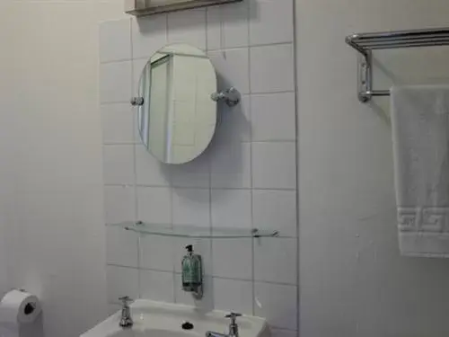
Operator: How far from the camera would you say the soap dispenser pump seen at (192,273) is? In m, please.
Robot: ~2.33m
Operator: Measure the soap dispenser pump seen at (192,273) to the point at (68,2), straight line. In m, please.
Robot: ~1.05m
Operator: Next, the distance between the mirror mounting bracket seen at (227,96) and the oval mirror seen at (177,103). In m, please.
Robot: ~0.18m
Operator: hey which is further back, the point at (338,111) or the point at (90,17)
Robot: The point at (90,17)
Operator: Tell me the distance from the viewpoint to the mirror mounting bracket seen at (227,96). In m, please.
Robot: ~2.27m
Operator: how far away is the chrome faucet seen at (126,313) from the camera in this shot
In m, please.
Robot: ~2.35m
